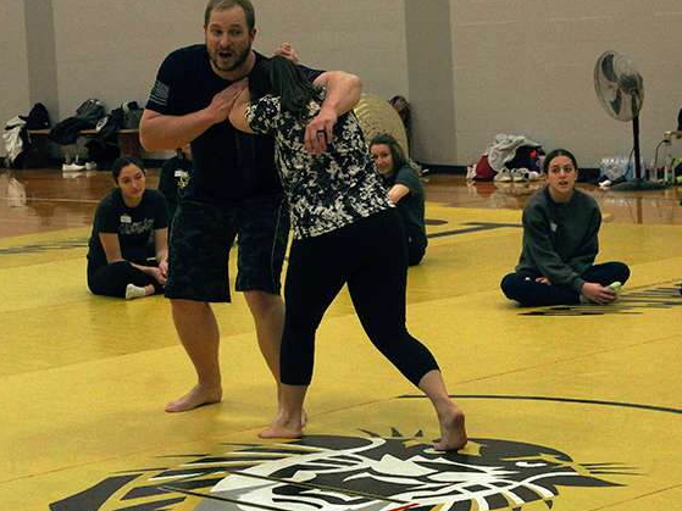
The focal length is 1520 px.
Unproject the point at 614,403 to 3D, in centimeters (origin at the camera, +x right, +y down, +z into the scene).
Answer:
(113, 61, 631)

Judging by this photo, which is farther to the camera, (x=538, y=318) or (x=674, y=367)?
(x=538, y=318)

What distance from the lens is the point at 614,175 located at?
648 inches

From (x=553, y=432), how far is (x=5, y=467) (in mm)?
2103

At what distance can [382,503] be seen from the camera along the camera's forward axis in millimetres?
5048

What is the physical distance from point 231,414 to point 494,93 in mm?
11969

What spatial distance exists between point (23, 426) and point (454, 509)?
90.3 inches

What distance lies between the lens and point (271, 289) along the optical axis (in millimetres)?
6169

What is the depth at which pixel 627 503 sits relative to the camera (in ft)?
16.1

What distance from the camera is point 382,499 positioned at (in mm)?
5091

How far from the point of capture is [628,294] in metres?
9.11

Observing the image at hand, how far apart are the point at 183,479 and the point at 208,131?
1.49m

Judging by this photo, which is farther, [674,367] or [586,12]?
[586,12]

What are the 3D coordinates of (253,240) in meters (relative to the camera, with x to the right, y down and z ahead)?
(-0.36, -0.06, 6.15)

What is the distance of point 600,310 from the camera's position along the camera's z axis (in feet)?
28.2

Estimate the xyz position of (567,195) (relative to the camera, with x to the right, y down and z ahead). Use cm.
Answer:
(131, -34, 878)

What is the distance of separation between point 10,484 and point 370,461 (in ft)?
4.32

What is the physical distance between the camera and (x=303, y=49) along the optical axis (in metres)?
19.9

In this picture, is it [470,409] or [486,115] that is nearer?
[470,409]

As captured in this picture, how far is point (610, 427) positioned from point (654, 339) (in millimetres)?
1817

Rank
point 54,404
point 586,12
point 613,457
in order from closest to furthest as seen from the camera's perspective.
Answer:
point 613,457 → point 54,404 → point 586,12

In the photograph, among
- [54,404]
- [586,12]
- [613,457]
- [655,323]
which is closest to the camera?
[613,457]

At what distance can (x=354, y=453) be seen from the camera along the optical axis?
570 cm
